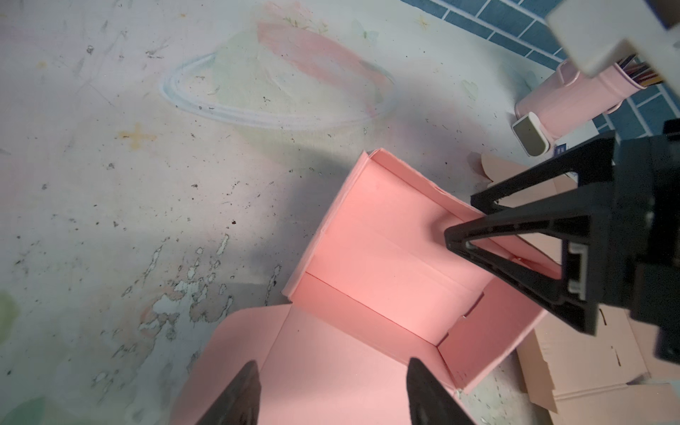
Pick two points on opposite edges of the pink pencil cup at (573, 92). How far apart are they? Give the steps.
Actual size ~ 8.8 cm
Edges: (556, 70), (592, 118)
Size in the image = sqrt((592 - 556)**2 + (118 - 70)**2) = 60 px
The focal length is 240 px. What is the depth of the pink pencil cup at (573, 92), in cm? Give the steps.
Distance = focal length * actual size / size in the image = 240 * 8.8 / 60 = 35.2 cm
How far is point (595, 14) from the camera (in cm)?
8.8
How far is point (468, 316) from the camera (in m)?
0.186
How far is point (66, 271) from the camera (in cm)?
15.2
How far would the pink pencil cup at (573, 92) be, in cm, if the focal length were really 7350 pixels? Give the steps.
Distance = focal length * actual size / size in the image = 7350 * 8.8 / 60 = 1078.0 cm
